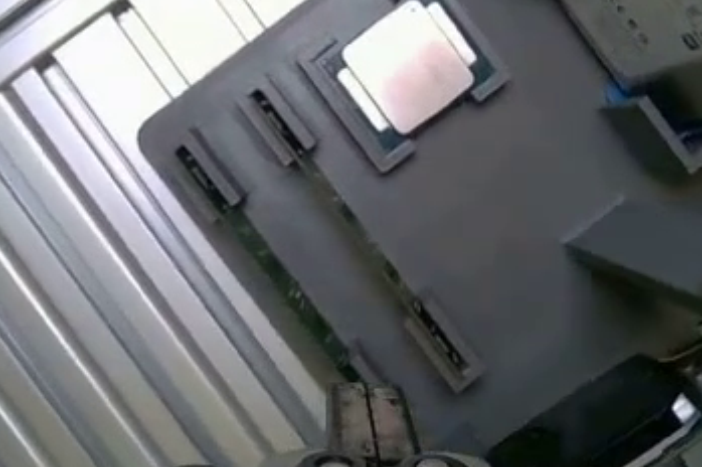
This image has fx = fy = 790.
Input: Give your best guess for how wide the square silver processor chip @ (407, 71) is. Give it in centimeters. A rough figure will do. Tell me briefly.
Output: For the square silver processor chip @ (407, 71), the width is 5 cm.
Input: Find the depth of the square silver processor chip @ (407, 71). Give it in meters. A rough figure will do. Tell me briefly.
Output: The depth of the square silver processor chip @ (407, 71) is 0.31 m.
